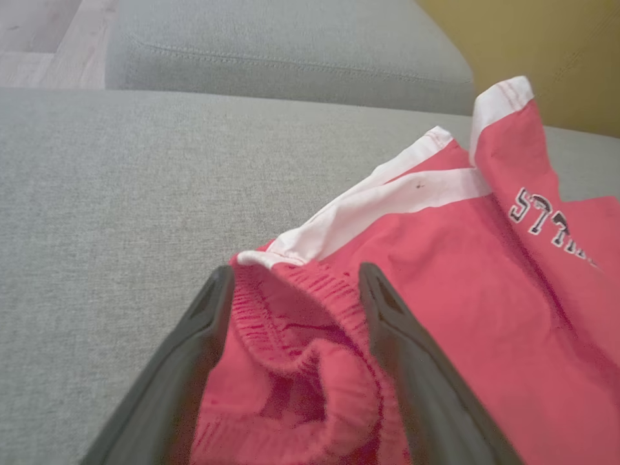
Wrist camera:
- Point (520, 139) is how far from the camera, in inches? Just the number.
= 8.8
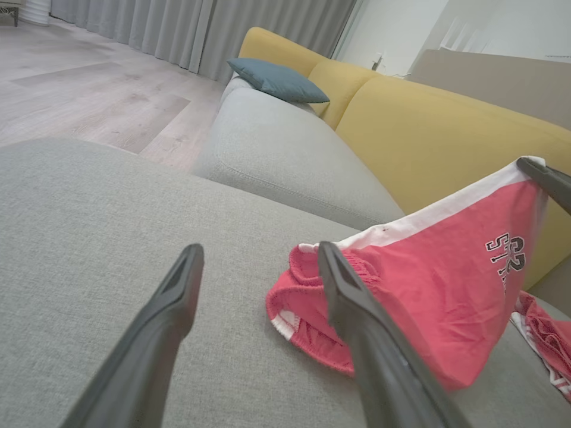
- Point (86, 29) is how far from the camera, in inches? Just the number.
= 118.7
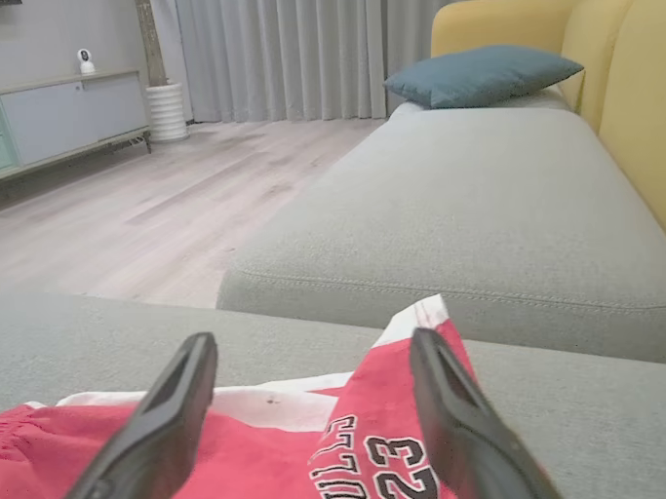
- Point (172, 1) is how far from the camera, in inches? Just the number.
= 151.1
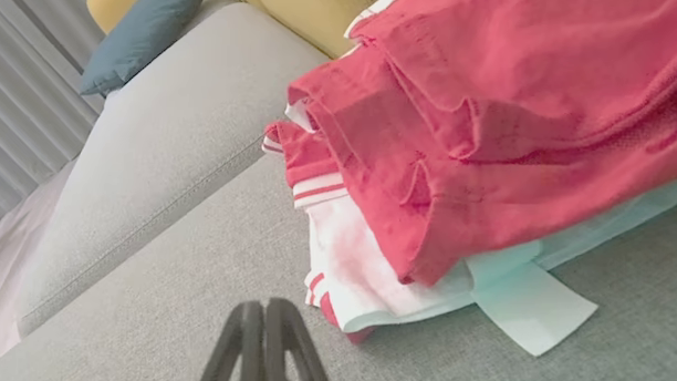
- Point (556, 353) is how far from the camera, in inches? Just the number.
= 6.8
